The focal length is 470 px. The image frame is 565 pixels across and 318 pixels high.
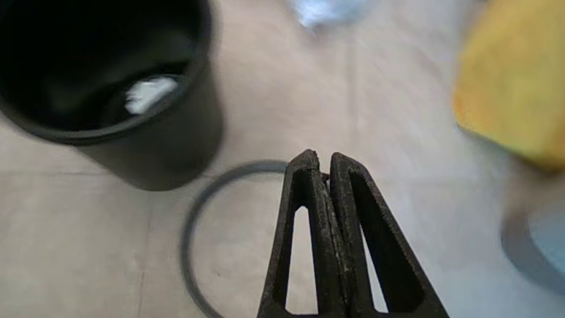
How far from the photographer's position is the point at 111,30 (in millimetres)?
668

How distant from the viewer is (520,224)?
602 millimetres

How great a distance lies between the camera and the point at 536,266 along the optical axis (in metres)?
0.603

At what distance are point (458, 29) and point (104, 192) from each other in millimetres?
619

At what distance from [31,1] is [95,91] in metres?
0.177

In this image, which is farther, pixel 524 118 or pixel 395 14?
pixel 395 14

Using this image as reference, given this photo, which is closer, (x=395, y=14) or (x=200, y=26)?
(x=200, y=26)

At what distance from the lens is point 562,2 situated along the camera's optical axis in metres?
0.510

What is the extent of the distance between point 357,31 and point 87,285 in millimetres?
569

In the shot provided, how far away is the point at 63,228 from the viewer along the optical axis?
69.6 cm

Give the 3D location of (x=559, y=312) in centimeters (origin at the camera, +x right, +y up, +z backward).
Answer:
(38.6, -21.3, -63.1)

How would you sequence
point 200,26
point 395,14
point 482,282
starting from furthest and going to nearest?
point 395,14 → point 482,282 → point 200,26

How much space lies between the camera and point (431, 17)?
30.84 inches

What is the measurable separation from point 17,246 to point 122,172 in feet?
0.773

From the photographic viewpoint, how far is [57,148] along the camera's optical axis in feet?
2.429

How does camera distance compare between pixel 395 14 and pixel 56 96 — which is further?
pixel 395 14

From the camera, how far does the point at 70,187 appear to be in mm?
718

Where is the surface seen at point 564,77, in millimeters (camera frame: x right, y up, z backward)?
(324, 93, -536)

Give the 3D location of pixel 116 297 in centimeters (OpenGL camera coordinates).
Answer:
(-23.5, -19.6, -66.0)

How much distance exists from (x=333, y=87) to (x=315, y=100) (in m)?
0.036

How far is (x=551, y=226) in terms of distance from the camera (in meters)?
0.524

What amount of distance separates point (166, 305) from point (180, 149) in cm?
23.4

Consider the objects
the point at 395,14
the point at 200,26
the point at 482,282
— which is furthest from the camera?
the point at 395,14
